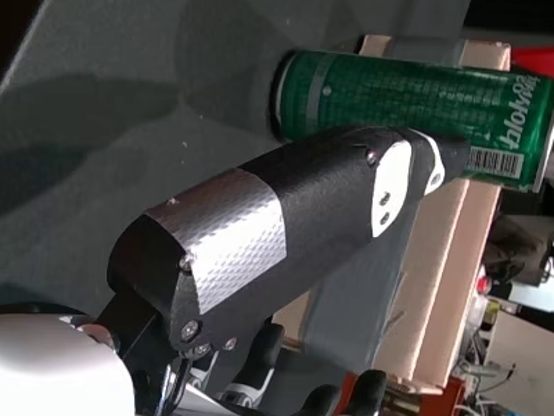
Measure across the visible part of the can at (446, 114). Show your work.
True size ≈ 13.0 cm
Edge pixels: (275, 77), (552, 138)
Size in the image = √((552 − 275)² + (138 − 77)²) = 284 px
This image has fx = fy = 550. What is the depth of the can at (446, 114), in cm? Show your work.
Distance from the camera = focal length × true size / size in the image = 550 × 13.0 / 284 = 25.2 cm
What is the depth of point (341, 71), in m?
0.258
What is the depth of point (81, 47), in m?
0.163
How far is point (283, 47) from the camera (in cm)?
27.2
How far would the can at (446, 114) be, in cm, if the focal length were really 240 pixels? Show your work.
Distance from the camera = focal length × true size / size in the image = 240 × 13.0 / 284 = 11.0 cm
